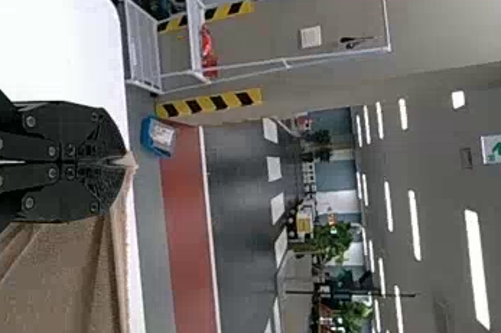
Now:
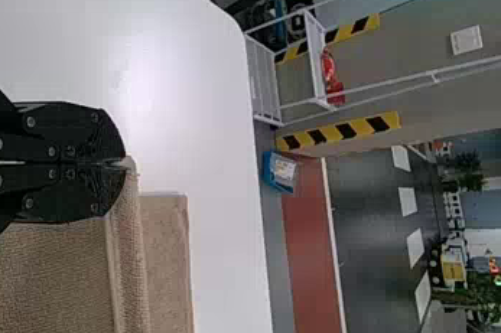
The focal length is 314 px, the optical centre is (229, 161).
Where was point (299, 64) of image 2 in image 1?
[180, 36]
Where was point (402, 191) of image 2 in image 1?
[269, 159]
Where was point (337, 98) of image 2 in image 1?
[211, 73]
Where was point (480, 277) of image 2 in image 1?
[322, 229]
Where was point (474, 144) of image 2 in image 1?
[327, 122]
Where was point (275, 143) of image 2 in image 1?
[154, 110]
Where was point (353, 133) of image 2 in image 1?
[224, 105]
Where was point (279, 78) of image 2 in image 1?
[160, 47]
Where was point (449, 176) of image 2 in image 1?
[309, 148]
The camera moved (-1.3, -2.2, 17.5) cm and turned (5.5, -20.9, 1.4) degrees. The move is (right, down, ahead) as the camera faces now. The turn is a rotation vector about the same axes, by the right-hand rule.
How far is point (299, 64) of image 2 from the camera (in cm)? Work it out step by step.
In image 1: (180, 36)
Lens distortion: small
With the camera's turn undone = (180, 36) rotated by (-5.5, 20.9, -1.4) degrees = (293, 69)
Shift in x = 293 − 299 = -6 px, too small to triangulate
Depth by eye ≈ 215.5 cm
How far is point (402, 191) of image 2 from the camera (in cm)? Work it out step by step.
In image 1: (269, 159)
Lens distortion: small
With the camera's turn undone = (269, 159) rotated by (-5.5, 20.9, -1.4) degrees = (398, 189)
Shift in x = 398 − 402 = -4 px, too small to triangulate
Depth by eye ≈ 610.3 cm
